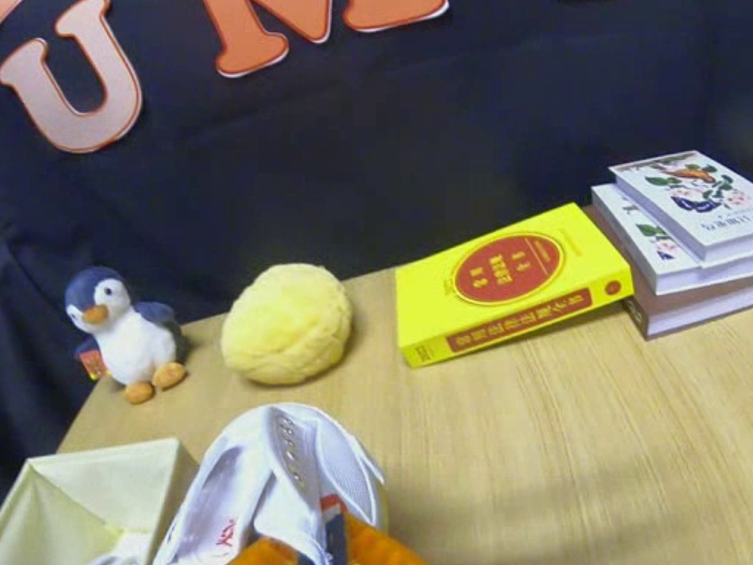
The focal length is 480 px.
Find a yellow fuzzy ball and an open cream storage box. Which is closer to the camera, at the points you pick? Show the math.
Yellow fuzzy ball: at (286, 325), depth ≈ 53.1 cm
Open cream storage box: at (43, 524), depth ≈ 34.2 cm
Compare the depths: 34.2 < 53.1
Closer: open cream storage box
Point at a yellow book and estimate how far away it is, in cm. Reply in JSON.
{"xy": [508, 285], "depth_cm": 50.1}
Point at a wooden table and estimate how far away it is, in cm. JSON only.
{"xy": [689, 509], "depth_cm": 26.1}
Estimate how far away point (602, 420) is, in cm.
37.2
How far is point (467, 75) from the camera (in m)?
0.572
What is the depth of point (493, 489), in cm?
36.5
